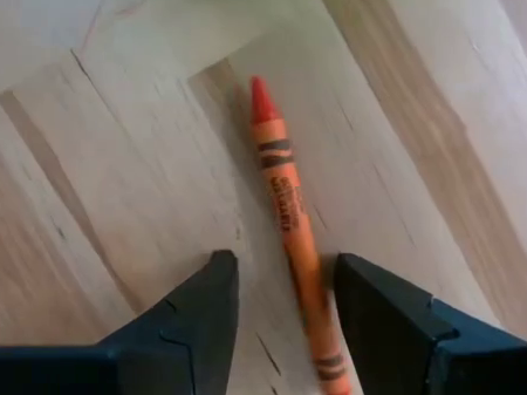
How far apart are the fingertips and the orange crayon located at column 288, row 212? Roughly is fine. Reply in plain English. The gap between the jaw tips and the orange crayon located at column 288, row 212 is about 1 in.
